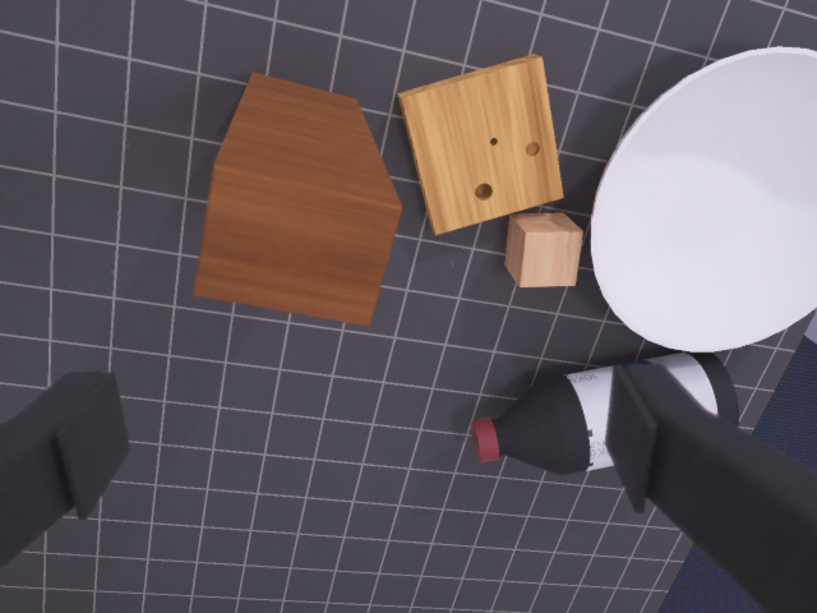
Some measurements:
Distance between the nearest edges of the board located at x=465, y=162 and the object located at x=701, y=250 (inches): 0.8
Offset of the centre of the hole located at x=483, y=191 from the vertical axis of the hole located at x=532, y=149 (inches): 1.5
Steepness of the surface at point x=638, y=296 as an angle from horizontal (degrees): 47
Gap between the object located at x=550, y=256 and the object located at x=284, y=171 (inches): 4.5
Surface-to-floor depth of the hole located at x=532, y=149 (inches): 0.2
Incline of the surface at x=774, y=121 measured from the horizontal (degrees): 29
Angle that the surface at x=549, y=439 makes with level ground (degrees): 38
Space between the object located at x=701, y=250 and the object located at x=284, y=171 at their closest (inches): 5.6
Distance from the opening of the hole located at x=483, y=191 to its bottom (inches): 0.5
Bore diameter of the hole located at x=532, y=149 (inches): 0.3
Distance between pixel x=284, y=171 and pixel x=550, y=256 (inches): 9.5
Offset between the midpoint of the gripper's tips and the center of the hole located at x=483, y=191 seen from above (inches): 4.2
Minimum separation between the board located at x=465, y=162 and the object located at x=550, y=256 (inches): 0.3
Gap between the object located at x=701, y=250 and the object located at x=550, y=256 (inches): 0.2
